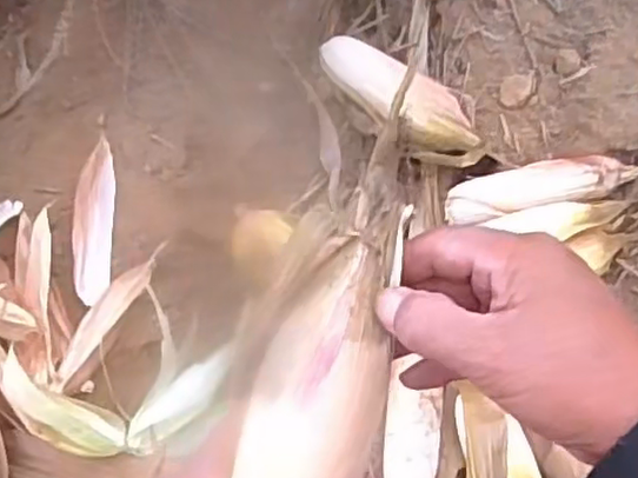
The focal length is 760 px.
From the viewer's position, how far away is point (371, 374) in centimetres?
31.0

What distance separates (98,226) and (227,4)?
312 millimetres

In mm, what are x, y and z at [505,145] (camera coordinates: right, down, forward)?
(222, -108, 914)

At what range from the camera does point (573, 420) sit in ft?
0.843

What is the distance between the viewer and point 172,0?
93.0cm

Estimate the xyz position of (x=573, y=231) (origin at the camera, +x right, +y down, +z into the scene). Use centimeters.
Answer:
(27.1, -0.6, 80.4)

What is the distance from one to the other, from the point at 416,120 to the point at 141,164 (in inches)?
12.31

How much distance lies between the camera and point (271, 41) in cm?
95.2

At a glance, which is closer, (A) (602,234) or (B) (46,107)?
(A) (602,234)

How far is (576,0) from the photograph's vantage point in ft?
3.296

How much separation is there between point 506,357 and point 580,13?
0.835 meters

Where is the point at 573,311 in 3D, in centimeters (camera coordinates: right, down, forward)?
(9.0, 2.6, 26.5)

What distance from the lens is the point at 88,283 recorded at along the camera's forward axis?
31.40 inches

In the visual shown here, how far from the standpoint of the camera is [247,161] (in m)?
0.881

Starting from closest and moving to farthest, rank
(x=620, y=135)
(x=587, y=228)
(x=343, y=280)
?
(x=343, y=280), (x=587, y=228), (x=620, y=135)

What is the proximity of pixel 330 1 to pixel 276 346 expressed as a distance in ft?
2.378

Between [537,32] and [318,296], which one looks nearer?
[318,296]

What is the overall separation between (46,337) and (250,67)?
39.7cm

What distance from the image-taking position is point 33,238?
0.789 meters

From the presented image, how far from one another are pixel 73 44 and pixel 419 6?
0.420 metres

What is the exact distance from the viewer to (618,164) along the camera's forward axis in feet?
2.797

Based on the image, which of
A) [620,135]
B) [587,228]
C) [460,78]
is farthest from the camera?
[460,78]
